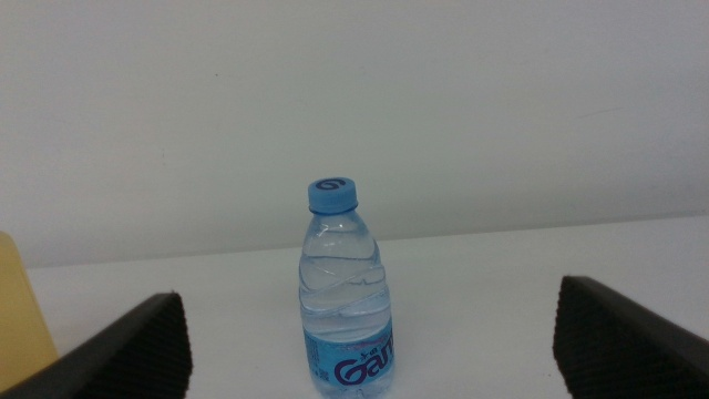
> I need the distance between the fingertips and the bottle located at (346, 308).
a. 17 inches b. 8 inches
b. 8 inches
